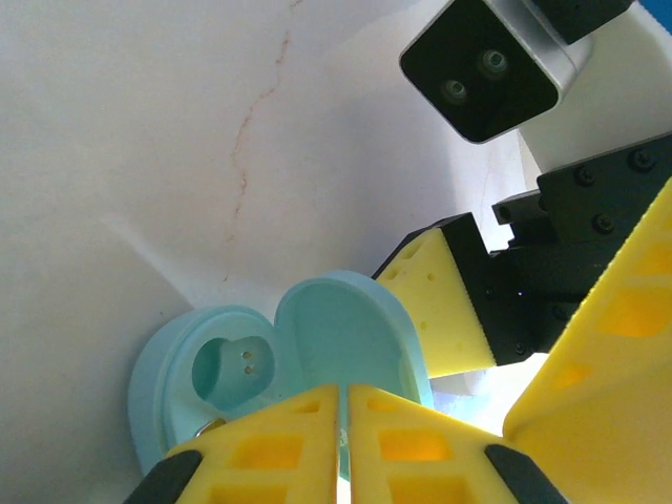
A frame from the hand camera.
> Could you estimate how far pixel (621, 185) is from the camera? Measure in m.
0.113 m.
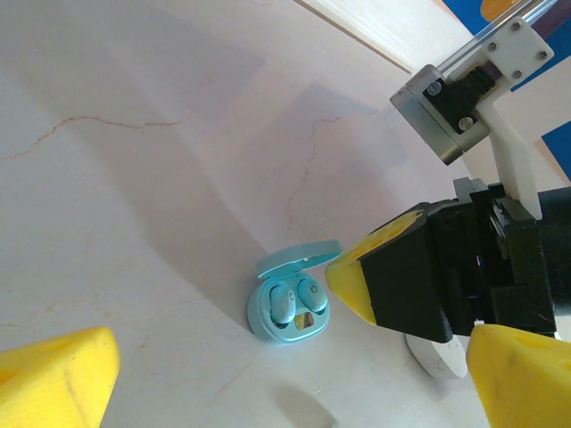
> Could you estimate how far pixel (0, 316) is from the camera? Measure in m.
0.134 m.
